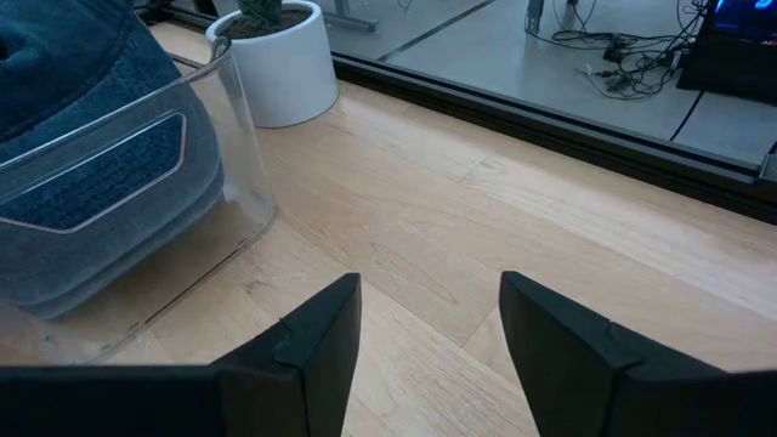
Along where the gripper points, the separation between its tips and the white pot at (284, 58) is 0.230 metres.
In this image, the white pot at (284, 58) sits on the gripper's left.
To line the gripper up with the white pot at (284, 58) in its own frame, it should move 0.092 metres to the left and 0.067 metres up.
